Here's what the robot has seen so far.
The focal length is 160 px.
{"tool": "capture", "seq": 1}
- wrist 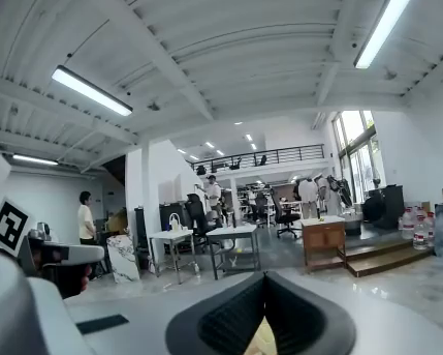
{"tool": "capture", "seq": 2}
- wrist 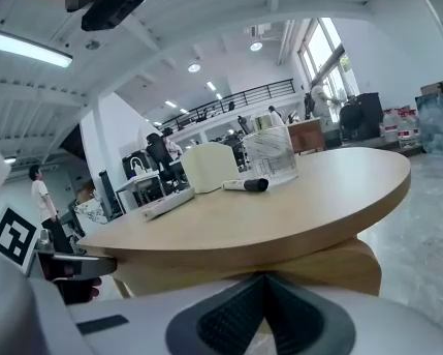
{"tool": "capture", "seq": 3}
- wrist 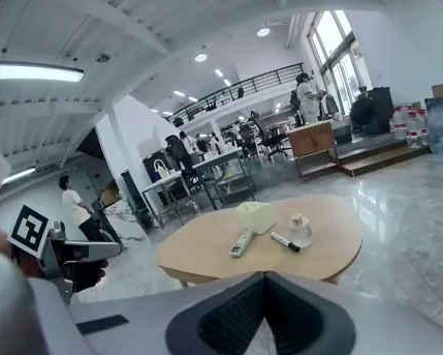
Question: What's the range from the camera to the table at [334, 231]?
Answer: 38 cm

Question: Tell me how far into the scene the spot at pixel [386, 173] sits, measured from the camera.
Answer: 118 cm

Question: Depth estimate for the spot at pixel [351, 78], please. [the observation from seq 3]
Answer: 330 cm

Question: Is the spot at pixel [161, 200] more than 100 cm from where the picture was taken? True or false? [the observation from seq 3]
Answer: true

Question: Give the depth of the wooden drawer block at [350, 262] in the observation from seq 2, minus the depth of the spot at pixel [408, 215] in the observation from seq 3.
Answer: -51 cm

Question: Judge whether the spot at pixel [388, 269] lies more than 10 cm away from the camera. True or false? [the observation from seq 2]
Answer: true

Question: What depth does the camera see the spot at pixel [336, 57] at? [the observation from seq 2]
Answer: 323 cm

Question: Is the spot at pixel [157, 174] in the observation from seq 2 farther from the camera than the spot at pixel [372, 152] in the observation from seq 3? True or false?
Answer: true

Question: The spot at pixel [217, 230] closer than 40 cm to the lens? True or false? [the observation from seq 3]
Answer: false

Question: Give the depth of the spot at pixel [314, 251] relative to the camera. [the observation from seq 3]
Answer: 35 cm

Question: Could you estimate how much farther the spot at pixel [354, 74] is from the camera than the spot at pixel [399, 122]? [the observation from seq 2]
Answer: 124 cm

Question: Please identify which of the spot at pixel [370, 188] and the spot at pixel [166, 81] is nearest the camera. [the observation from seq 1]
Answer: the spot at pixel [166, 81]

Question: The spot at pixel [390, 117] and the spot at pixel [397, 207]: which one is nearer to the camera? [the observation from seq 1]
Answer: the spot at pixel [397, 207]

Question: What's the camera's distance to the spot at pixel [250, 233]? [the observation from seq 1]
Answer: 204 cm

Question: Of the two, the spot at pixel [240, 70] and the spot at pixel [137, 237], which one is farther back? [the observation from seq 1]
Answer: the spot at pixel [137, 237]

